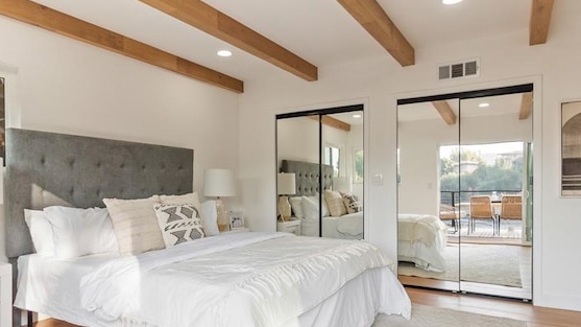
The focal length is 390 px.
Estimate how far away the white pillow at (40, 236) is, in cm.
282.4
